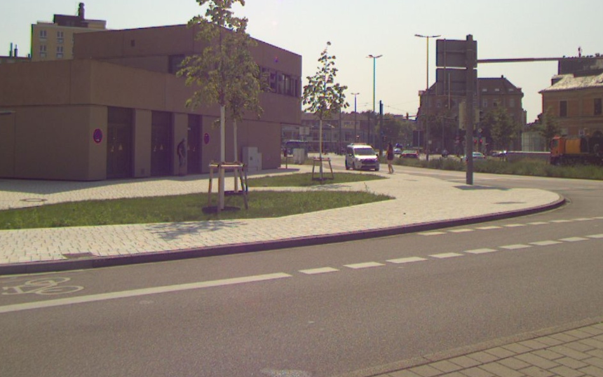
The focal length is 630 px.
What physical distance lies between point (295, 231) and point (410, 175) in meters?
18.8

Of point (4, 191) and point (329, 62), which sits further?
point (329, 62)

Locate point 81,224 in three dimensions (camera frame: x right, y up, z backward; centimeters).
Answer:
(-385, -60, -1083)

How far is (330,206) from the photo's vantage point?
14.3 metres

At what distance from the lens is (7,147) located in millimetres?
24862

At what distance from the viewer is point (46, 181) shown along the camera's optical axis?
21372 mm

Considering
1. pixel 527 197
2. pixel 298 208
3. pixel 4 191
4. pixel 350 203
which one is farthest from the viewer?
pixel 4 191

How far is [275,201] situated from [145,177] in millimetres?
11091

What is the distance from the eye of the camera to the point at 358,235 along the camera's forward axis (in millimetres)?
10074

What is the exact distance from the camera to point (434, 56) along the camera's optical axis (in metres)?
27.1

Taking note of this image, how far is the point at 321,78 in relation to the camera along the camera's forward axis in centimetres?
2745

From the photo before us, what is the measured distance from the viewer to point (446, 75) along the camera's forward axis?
27322mm

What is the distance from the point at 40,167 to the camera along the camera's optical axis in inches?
957

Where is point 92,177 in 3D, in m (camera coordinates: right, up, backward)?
(-7.76, 0.37, -22.90)

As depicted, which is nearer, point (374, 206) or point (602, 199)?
point (374, 206)

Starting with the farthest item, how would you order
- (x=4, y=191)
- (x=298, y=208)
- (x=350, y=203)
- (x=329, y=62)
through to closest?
(x=329, y=62) → (x=4, y=191) → (x=350, y=203) → (x=298, y=208)

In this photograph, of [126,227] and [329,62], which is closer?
[126,227]

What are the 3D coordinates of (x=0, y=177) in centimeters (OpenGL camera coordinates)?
(-1113, 37, -2266)

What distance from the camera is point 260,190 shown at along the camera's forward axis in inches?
771

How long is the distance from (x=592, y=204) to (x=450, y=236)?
23.4 ft

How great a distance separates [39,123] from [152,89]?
5140mm

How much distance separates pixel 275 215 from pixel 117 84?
603 inches

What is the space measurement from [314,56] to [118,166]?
31.4 ft
